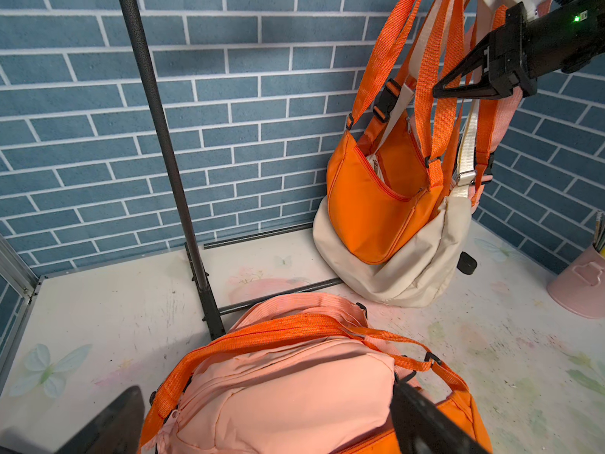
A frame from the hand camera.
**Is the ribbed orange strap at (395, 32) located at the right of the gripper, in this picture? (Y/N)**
Y

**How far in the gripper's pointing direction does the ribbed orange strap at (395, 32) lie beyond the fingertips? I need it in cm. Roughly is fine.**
36 centimeters

